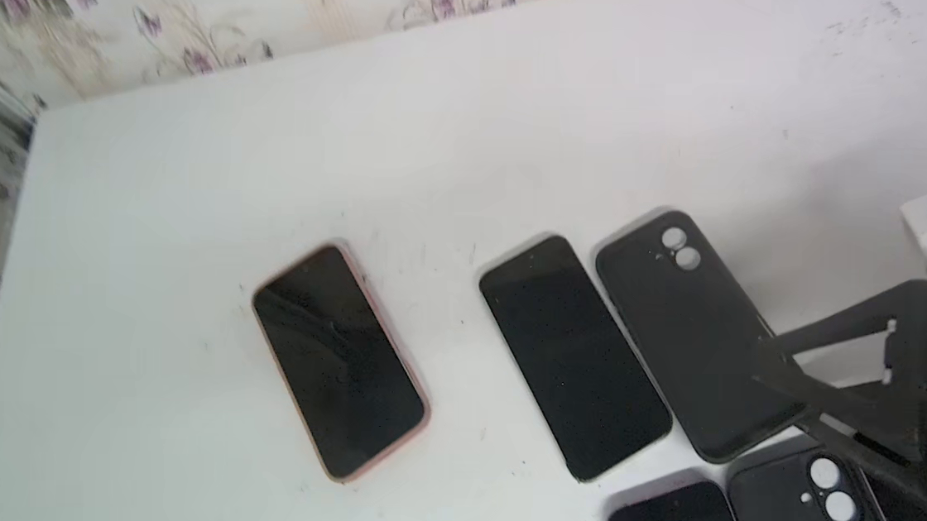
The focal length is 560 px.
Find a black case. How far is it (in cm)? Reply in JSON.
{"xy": [684, 334], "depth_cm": 36.5}
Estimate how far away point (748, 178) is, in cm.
41.3
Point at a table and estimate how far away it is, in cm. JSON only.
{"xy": [150, 214], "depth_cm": 45.3}
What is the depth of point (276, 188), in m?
0.452
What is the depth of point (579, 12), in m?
0.499
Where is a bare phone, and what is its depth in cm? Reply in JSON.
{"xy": [572, 359], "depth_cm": 36.2}
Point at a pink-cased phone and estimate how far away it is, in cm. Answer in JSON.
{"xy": [340, 359], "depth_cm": 37.6}
